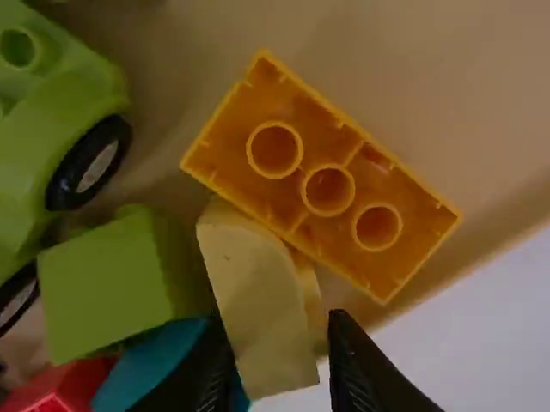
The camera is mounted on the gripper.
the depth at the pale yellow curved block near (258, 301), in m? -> 0.081 m
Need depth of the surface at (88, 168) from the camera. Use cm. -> 7.8 cm
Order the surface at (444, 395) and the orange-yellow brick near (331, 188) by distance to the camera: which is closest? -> the orange-yellow brick near (331, 188)
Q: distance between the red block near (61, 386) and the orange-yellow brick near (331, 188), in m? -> 0.093 m
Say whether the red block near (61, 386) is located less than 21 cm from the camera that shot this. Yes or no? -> yes
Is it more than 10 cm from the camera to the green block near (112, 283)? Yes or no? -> no
